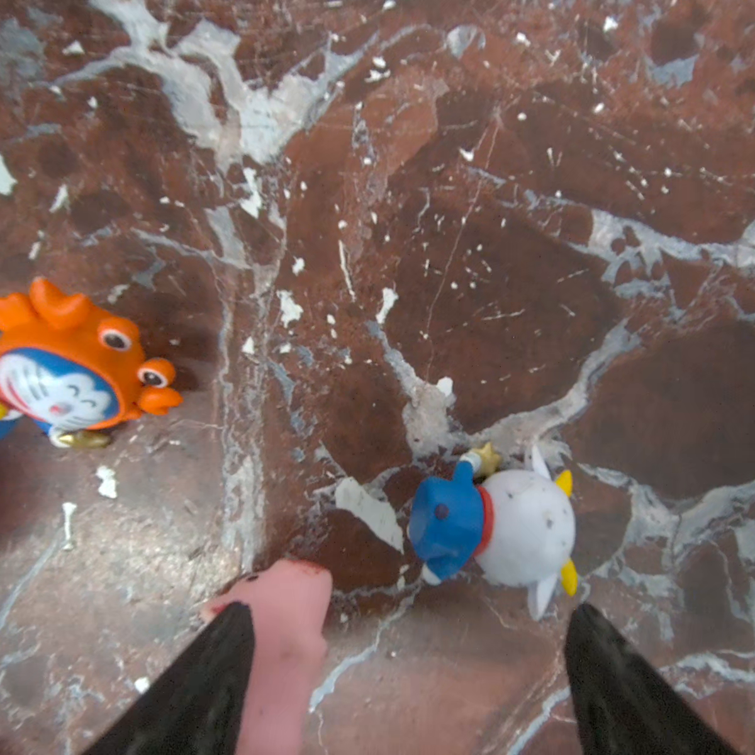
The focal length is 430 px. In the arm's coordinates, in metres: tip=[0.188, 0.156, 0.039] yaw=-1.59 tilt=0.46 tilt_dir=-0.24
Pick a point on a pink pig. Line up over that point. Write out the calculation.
Pink pig: pixel (284, 593)
Where the gripper would land: (388, 555)
Error right in the image ≈ -0.030 m
Error up in the image ≈ -0.006 m
Image right, in the arm's axes = (cos(yaw), sin(yaw)) = (cos(-1.59), sin(-1.59)) = (-0.019, -1.000)
Image up, in the arm's axes = (-sin(yaw), cos(yaw)) = (1.000, -0.019)
Move = error right * image right + error up * image up = -0.030 * (-0.019, -1.000) + (-0.006) * (1.000, -0.019) = (-0.005, 0.030) m
New position = tip + move = (0.188, 0.156) + (-0.005, 0.030) = (0.183, 0.186) m
Length of the move = sqrt((-0.005)^2 + 0.030^2) = 0.030 m
Already lined up (within 0.02 m)? 0.030 >= 0.02, so no
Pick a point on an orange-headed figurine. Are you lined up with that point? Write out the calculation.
Orange-headed figurine: pixel (65, 370)
Where the gripper would land: (388, 555)
Error right in the image ≈ -0.071 m
Error up in the image ≈ 0.053 m
Image right, in the arm's axes = (cos(yaw), sin(yaw)) = (cos(-1.59), sin(-1.59)) = (-0.019, -1.000)
Image up, in the arm's axes = (-sin(yaw), cos(yaw)) = (1.000, -0.019)
Move = error right * image right + error up * image up = -0.071 * (-0.019, -1.000) + 0.053 * (1.000, -0.019) = (0.054, 0.070) m
New position = tip + move = (0.188, 0.156) + (0.054, 0.070) = (0.242, 0.226) m
Length of the move = sqrt(0.054^2 + 0.070^2) = 0.088 m
Lined up (within 0.02 m)? 0.088 >= 0.02, so no
